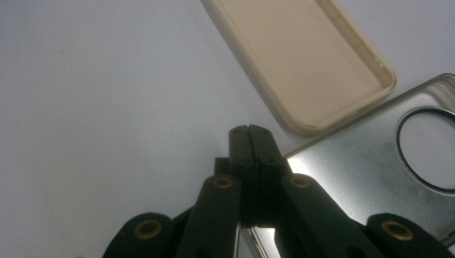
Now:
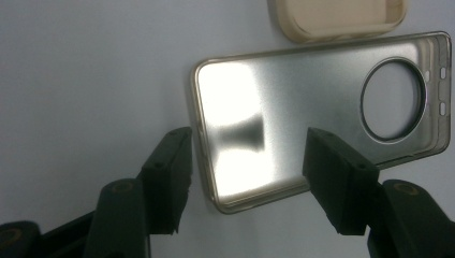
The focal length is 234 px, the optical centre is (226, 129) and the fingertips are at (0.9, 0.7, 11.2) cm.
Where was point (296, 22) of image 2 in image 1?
[303, 122]
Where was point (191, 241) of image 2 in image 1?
out of view
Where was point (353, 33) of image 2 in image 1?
[358, 109]
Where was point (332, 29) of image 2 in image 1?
[336, 114]
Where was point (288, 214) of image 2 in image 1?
out of view
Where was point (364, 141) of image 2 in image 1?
[434, 200]
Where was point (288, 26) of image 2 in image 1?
[298, 128]
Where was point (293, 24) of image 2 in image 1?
[301, 125]
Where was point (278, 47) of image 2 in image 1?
[298, 145]
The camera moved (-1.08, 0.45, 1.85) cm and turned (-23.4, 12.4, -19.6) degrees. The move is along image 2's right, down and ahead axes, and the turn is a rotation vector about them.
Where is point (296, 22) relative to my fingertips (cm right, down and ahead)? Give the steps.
Same point in image 1: (303, 122)
Lens distortion: small
Without the rotation = (303, 122) rotated by (23.4, -12.4, 19.6) degrees = (268, 44)
Parallax in x = 268 - 296 = -28 px
Pixels from centre = 268 - 226 = 42 px
Depth = (focal length * move right - pixels from centre * move ahead) / parallax = (234 * (-1.08) - 42 * 1.85) / (-28) = (-252.72 - 77.7) / (-28) = -330.42 / (-28) = 11.8 cm
Right of the camera = (x - centre x) * depth / focal length = (296 - 226) * 11.8 / 234 = 3.5 cm
Down from the camera = (y - centre y) * depth / focal length = (22 - 129) * 11.8 / 234 = -5.4 cm
From the fingertips = (right, down, depth) - fingertips = (3.5, -5.4, 11.8) - (0.9, 0.7, 11.2) = (2.6, -6.1, 0.6) cm
Between the fingers? no
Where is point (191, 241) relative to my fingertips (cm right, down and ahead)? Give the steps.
Same point in image 1: out of view, so can't triangulate
Estimated depth ≈ 12.9 cm
Right of the camera = (x - centre x) * depth / focal length = (191 - 226) * 12.9 / 234 = -1.9 cm
Down from the camera = (y - centre y) * depth / focal length = (241 - 129) * 12.9 / 234 = 6.2 cm
From the fingertips = (right, down, depth) - fingertips = (-1.9, 6.2, 12.9) - (0.9, 0.7, 11.2) = (-2.8, 5.5, 1.7) cm
Between the fingers? no
